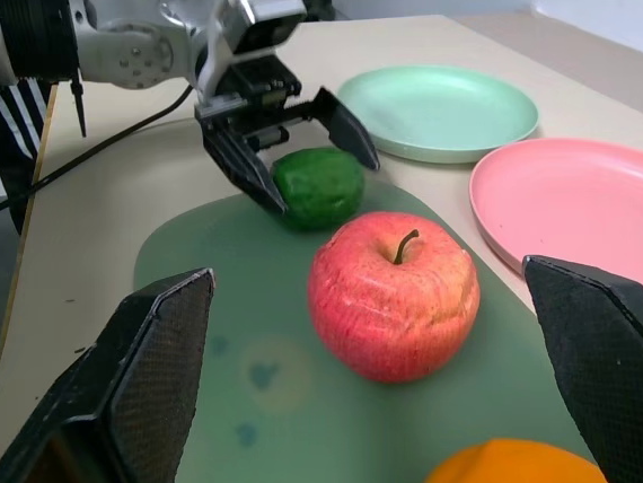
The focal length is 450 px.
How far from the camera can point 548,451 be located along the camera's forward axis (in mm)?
146

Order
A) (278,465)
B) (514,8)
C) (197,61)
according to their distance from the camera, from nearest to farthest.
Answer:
(278,465)
(197,61)
(514,8)

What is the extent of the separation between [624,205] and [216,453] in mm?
331

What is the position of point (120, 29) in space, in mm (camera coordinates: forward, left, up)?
(286, 129, 135)

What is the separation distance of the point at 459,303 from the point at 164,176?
266 millimetres

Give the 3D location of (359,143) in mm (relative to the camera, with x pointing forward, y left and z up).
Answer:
(315, -27, 69)

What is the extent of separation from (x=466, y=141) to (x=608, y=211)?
0.447 ft

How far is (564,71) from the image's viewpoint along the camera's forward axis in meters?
0.571

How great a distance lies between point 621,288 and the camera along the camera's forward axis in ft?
0.237

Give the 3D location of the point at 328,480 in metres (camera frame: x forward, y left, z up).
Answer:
(0.182, -0.003, -0.099)

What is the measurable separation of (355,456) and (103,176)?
29.6 centimetres

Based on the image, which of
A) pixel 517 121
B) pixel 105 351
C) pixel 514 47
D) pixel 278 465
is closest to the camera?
pixel 105 351

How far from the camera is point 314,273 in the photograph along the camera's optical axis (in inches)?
8.01

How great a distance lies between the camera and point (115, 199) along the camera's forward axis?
338 mm

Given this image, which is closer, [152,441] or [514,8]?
[152,441]

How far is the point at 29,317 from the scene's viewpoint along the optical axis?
254mm

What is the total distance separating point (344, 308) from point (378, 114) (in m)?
0.317

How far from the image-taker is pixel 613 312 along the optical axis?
2.75 inches

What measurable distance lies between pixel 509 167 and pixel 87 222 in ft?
1.080

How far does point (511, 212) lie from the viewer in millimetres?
325

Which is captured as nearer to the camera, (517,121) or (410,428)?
(410,428)

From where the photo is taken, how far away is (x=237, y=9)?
235 millimetres

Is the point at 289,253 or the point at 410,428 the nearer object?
the point at 410,428
